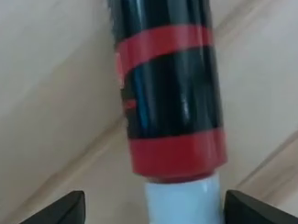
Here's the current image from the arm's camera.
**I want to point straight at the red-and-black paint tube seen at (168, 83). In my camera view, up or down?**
up

